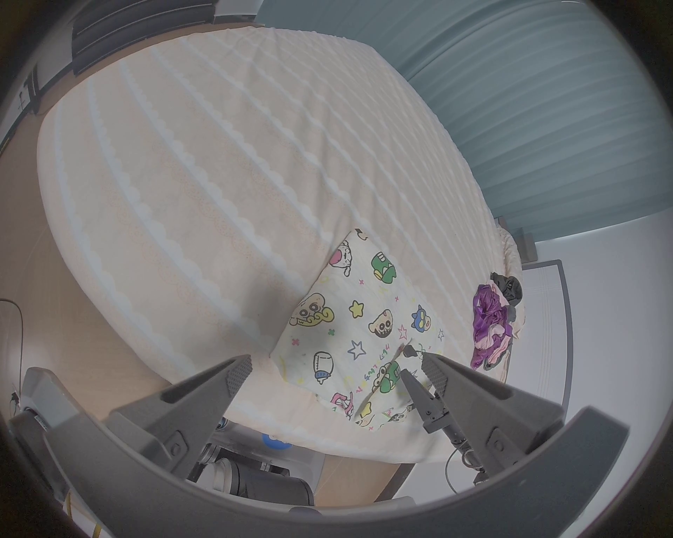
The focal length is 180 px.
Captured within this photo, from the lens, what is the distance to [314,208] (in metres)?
0.25

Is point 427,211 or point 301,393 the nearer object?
point 301,393

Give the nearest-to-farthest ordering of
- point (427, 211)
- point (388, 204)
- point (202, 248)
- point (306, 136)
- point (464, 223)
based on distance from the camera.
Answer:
point (202, 248), point (306, 136), point (388, 204), point (427, 211), point (464, 223)

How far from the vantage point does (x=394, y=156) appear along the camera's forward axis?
39.3 cm

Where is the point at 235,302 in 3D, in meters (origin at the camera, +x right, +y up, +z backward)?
(-0.107, -0.035, -0.177)

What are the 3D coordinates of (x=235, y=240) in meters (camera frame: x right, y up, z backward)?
(-0.113, 0.032, -0.187)

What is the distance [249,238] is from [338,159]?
212mm

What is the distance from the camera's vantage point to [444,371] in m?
0.07

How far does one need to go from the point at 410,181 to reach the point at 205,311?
19.12 inches

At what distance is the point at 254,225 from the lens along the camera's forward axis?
201mm

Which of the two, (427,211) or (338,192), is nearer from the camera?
(338,192)

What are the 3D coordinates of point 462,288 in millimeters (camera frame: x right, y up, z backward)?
(380, -57, -478)

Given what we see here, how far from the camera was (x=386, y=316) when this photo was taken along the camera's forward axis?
244 mm

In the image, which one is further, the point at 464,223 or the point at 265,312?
the point at 464,223

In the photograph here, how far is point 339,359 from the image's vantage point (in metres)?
0.19

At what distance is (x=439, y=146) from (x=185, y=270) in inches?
36.54

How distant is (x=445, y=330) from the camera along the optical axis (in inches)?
15.38

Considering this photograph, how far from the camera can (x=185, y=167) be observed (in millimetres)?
160

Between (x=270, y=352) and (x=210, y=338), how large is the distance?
66 millimetres

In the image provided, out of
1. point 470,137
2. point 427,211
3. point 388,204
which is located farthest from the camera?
point 470,137

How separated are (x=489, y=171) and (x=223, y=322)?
5.678 ft

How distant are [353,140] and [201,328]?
40.4cm

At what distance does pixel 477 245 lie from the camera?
2.088 feet
